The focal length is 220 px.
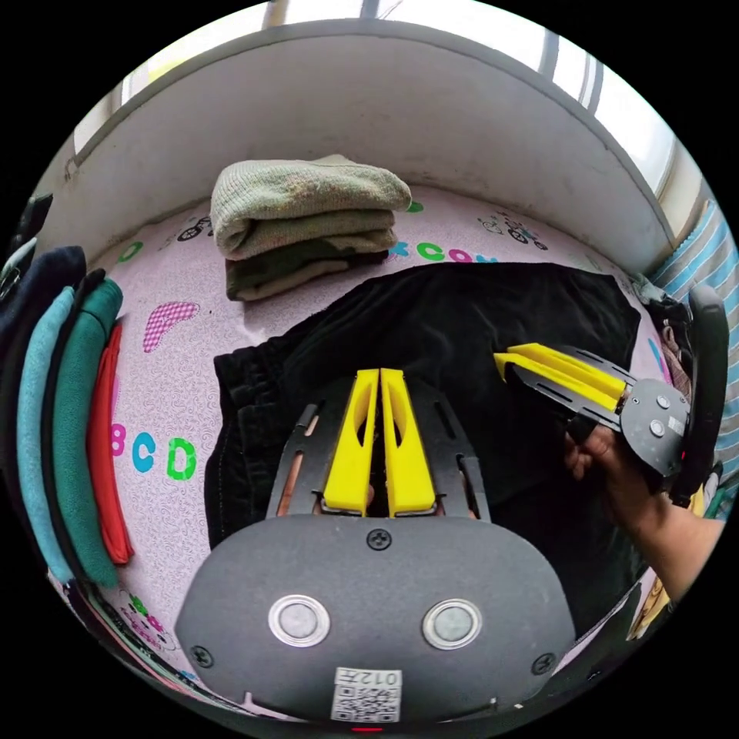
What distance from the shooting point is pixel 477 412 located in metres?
0.18

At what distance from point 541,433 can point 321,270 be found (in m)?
0.29

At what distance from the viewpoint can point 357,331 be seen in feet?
0.57

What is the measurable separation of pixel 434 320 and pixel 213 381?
229 millimetres

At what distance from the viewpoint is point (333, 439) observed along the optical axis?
81 mm

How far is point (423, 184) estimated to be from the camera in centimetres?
42.4

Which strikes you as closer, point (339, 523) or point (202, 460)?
point (339, 523)

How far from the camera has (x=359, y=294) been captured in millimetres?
198

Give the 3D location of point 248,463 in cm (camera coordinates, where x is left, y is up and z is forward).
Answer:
(8.3, -5.9, 12.3)

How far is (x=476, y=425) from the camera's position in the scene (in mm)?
171

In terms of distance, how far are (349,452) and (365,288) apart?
0.17 meters

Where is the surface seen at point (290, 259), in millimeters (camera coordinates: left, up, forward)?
(87, 121, 200)

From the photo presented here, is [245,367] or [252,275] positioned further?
[252,275]

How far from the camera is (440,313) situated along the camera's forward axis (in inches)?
8.38

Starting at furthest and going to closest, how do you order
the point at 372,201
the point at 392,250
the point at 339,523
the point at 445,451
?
1. the point at 392,250
2. the point at 372,201
3. the point at 445,451
4. the point at 339,523

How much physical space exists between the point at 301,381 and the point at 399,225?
12.68 inches

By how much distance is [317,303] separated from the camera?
22.8cm

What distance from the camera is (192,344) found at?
0.20 meters

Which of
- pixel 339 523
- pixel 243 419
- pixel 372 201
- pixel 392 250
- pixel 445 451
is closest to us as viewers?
pixel 339 523

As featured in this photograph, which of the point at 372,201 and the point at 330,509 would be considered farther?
the point at 372,201

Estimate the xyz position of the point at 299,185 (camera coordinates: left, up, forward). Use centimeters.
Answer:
(6.8, 17.4, 14.7)

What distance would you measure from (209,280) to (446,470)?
1.144 ft

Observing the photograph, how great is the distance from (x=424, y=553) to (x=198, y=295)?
13.52 inches
